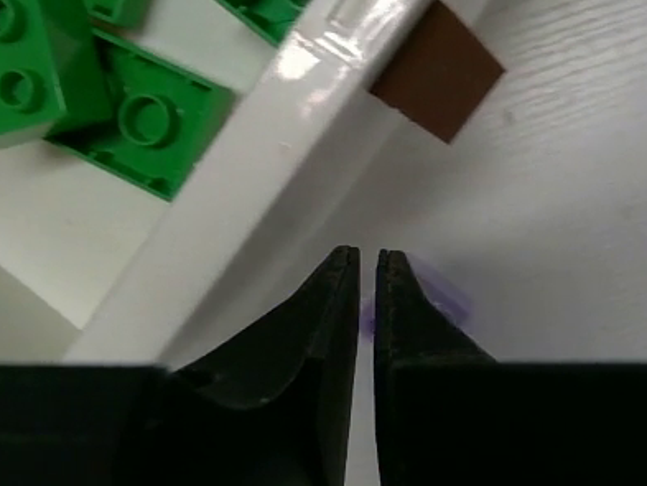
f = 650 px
Measured from the camera, the closer of pixel x=389, y=15 and pixel x=195, y=35 is pixel x=389, y=15.
Of pixel x=484, y=84 and pixel x=412, y=219, the one nearer the lens is pixel x=484, y=84.
Between pixel x=389, y=15 and pixel x=112, y=101, the distance is 0.095 metres.
Straight-line distance, pixel x=412, y=219 to pixel x=195, y=35: 0.112 metres.
The distance separating pixel x=544, y=345 and pixel x=121, y=247 is roughly 0.152 metres.
